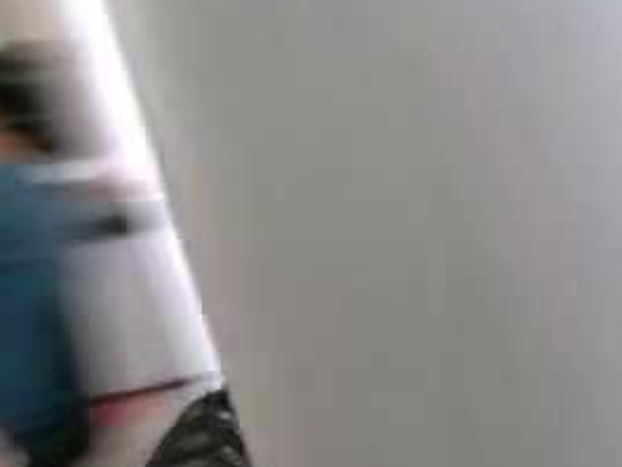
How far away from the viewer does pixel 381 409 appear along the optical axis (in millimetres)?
56

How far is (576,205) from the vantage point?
55 mm

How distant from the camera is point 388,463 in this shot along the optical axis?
56 millimetres

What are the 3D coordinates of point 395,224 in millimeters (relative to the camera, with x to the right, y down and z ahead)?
(5, -1, 56)

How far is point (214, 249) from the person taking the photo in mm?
62

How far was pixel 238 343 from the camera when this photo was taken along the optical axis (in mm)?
62

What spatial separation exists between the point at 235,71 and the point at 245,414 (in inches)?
0.86

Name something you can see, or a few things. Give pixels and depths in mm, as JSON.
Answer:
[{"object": "white tube", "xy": [475, 378], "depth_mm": 54}]

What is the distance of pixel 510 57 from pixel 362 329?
1.8cm

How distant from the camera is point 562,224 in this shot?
5.5 cm

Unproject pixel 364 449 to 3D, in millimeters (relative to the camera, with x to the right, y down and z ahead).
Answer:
(3, 13, 57)

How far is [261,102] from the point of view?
59 millimetres

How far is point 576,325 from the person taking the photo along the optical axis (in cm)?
5.4
